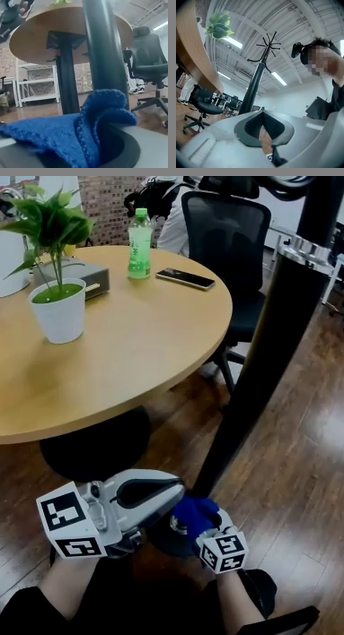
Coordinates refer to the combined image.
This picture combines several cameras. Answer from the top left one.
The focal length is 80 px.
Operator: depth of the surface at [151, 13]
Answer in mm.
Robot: 2033 mm
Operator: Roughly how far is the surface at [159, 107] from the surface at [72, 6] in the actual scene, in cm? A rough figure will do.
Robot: 134 cm
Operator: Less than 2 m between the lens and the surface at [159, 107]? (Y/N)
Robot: Y
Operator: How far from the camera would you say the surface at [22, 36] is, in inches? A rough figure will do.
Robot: 13 in
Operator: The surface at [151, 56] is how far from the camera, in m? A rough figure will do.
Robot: 0.89 m
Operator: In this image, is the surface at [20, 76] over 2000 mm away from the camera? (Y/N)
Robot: Y
